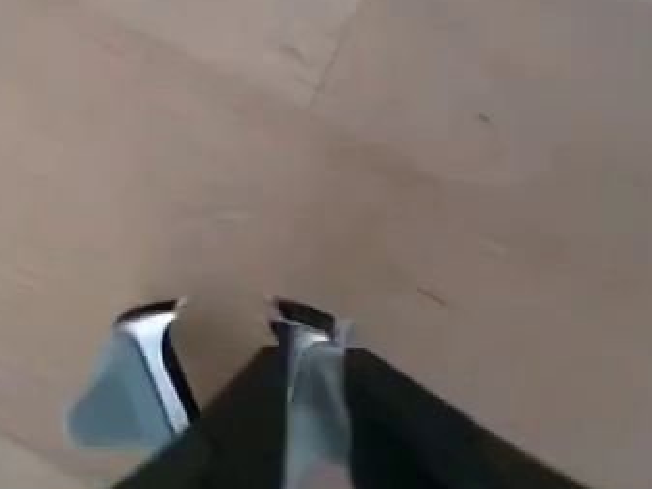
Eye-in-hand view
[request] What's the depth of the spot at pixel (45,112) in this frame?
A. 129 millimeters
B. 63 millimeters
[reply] A
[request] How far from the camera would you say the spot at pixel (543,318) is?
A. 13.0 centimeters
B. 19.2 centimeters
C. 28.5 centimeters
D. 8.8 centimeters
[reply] A
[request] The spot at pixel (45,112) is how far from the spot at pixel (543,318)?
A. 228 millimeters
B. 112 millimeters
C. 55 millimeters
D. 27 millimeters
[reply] B
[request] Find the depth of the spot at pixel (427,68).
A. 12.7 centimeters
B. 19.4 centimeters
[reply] A
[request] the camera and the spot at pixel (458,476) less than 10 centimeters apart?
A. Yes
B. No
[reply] A
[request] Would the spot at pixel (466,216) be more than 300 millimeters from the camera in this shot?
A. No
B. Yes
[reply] A
